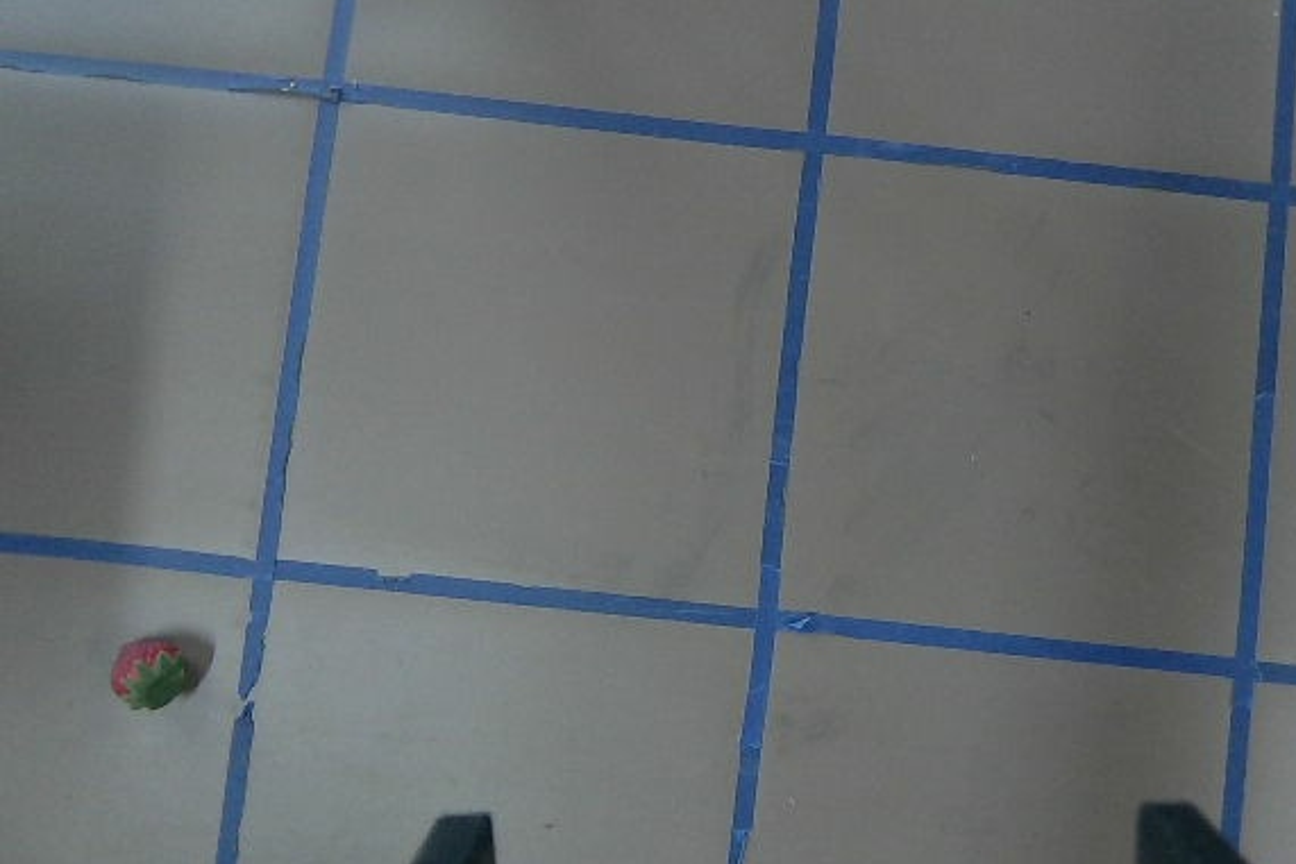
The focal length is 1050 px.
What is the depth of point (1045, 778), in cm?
51.1
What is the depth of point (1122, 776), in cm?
51.1
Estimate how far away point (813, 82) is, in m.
0.522
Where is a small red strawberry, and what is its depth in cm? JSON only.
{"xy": [148, 676], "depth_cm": 47.8}
